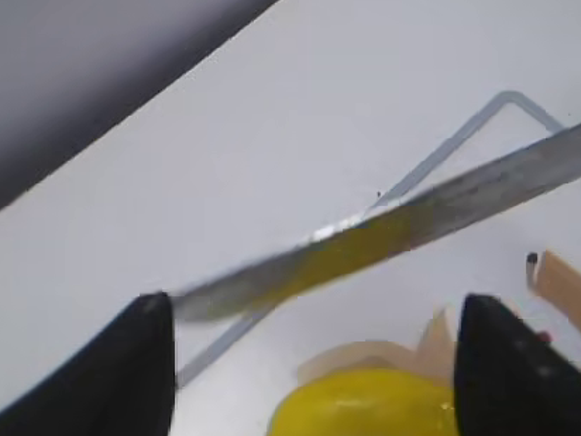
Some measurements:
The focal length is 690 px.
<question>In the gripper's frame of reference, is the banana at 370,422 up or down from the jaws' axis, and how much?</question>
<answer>Go 14.8 cm down.</answer>
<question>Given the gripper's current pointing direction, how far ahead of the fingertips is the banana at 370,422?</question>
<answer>Something like 15.3 cm.</answer>
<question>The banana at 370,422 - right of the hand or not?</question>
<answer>yes</answer>
